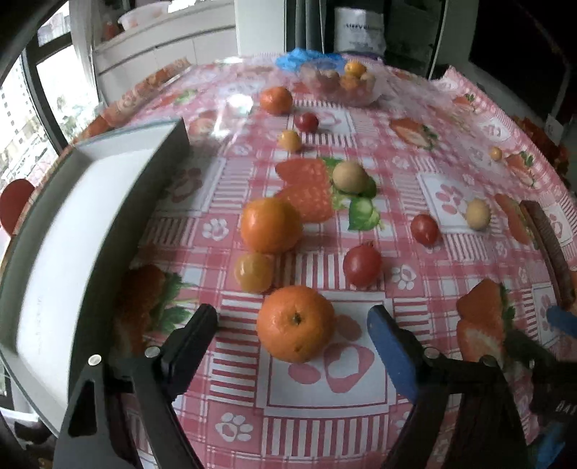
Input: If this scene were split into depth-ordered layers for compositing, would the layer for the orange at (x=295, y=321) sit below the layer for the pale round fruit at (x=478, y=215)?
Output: no
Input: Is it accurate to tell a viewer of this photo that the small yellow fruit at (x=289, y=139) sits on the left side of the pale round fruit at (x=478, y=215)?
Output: yes
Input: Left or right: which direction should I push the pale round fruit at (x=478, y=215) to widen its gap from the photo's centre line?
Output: right
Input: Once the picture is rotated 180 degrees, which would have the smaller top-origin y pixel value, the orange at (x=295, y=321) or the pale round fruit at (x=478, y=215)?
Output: the orange
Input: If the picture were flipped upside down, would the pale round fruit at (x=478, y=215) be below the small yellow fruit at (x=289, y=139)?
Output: no
